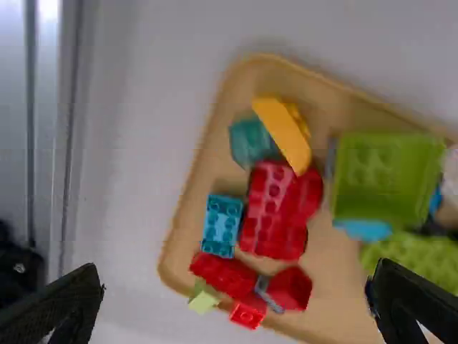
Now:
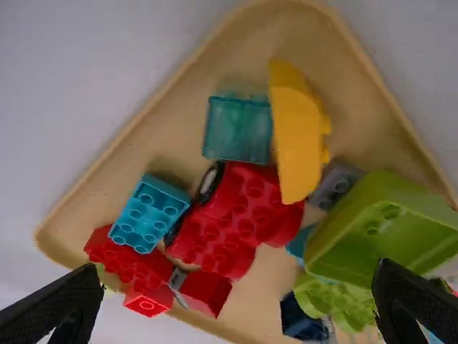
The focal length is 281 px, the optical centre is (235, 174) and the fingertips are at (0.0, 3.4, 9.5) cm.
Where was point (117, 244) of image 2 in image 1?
[208, 253]
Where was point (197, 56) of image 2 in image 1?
[213, 109]
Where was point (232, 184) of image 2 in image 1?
[261, 176]
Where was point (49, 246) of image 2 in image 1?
[170, 280]
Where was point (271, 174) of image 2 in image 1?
[285, 162]
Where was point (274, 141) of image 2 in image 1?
[273, 139]
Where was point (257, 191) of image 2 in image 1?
[280, 175]
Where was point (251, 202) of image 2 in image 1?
[280, 184]
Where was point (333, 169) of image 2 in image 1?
[329, 146]
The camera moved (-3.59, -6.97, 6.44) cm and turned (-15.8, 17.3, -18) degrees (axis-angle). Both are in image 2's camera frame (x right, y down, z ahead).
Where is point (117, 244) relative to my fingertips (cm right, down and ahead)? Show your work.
Same point in image 1: (208, 253)
Lens distortion: small
With the camera's turn undone = (208, 253) rotated by (15.8, -17.3, 18) degrees = (108, 151)
Shift in y = 151 - 244 = -93 px
Pixels from centre = 151 - 174 = -23 px
Depth = (focal length * move down - pixels from centre * move ahead) / shift = (281 * (-6.97) - (-23) * 6.44) / (-93) = (-1958.57 - (-148.12)) / (-93) = -1810.45 / (-93) = 19.5 cm
Right of the camera = (x - centre x) * depth / focal length = (117 - 235) * 19.5 / 281 = -8.2 cm
Down from the camera = (y - centre y) * depth / focal length = (244 - 174) * 19.5 / 281 = 4.9 cm
From the fingertips = (right, down, depth) - fingertips = (-8.2, 4.9, 19.5) - (0.0, 3.4, 9.5) = (-8.2, 1.5, 10.0) cm
Would closing now pinch that exact spot? no
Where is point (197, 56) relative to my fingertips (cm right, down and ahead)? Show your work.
Same point in image 1: (213, 109)
Lens distortion: small
With the camera's turn undone = (213, 109) rotated by (15.8, -17.3, 18) degrees = (155, -7)
Shift in y = -7 - 56 = -63 px
Pixels from centre = -7 - 174 = -181 px
Depth = (focal length * move down - pixels from centre * move ahead) / shift = (281 * (-6.97) - (-181) * 6.44) / (-63) = (-1958.57 - (-1165.64)) / (-63) = -792.93 / (-63) = 12.6 cm
Right of the camera = (x - centre x) * depth / focal length = (197 - 235) * 12.6 / 281 = -1.7 cm
Down from the camera = (y - centre y) * depth / focal length = (56 - 174) * 12.6 / 281 = -5.3 cm
From the fingertips = (right, down, depth) - fingertips = (-1.7, -5.3, 12.6) - (0.0, 3.4, 9.5) = (-1.7, -8.7, 3.1) cm
Would closing now pinch that exact spot? no
